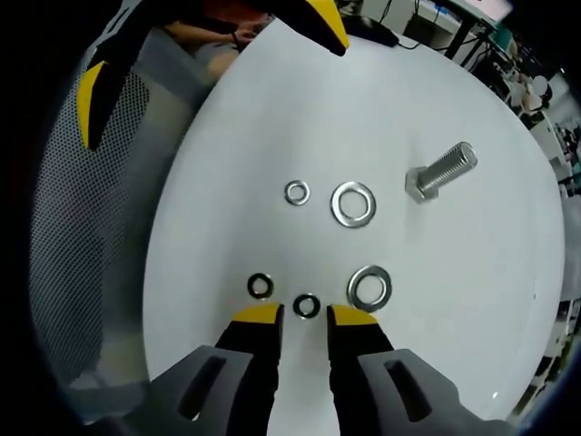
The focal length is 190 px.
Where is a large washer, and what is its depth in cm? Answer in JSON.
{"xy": [369, 287], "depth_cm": 13.0}
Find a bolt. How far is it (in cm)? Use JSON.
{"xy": [439, 171], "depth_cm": 10.5}
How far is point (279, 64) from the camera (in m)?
0.175
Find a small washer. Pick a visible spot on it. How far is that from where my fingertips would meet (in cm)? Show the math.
Where the fingertips would meet: at (303, 310), depth ≈ 12.5 cm
Small washer: at (307, 304), depth ≈ 12.9 cm
Forward = object depth − fingertip depth = 12.9 − 12.5 = 0.4 cm
Right of the fingertips ≈ 0.3 cm
Down from the fingertips ≈ -0.3 cm
Distance = √(forward² + right² + down²) = √(0.4² + 0.3² + (-0.3)²) = 0.6 cm
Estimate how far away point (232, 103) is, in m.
0.162
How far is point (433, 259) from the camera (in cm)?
13.3
